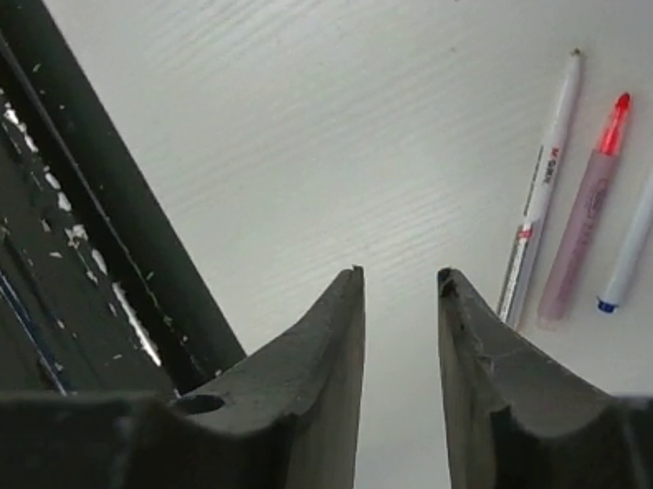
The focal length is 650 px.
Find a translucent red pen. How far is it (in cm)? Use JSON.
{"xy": [557, 299], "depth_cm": 27.8}
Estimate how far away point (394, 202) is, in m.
0.290
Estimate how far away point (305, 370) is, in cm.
8.7
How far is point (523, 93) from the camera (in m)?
0.269
